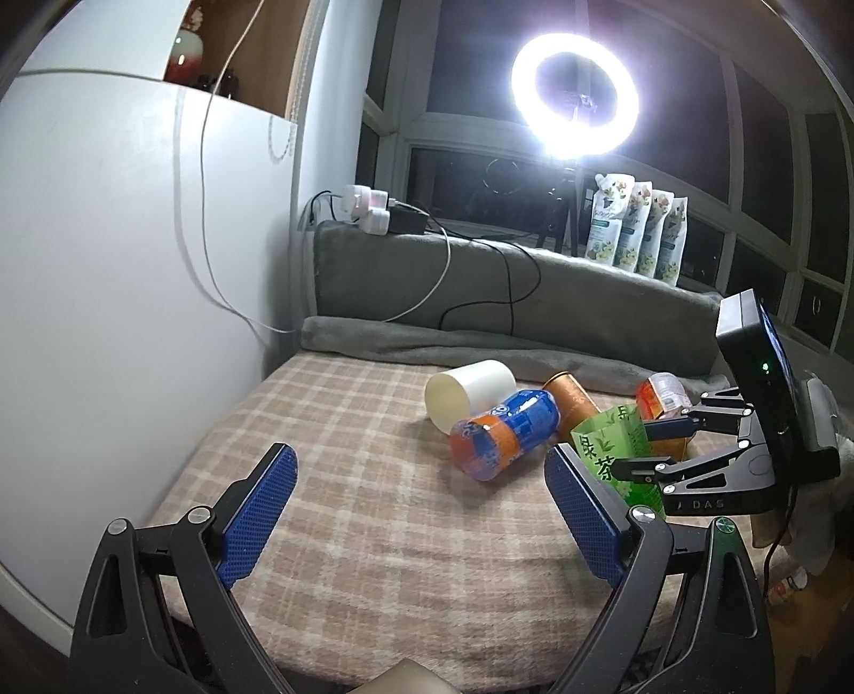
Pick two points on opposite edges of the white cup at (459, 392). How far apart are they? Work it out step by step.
True size ≈ 10.8 cm
Edges: (427, 412), (505, 366)
Size in the image = √((505 − 427)² + (412 − 366)²) = 91 px
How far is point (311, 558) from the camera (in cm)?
20.1
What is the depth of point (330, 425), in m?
0.354
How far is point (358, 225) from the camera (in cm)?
49.8
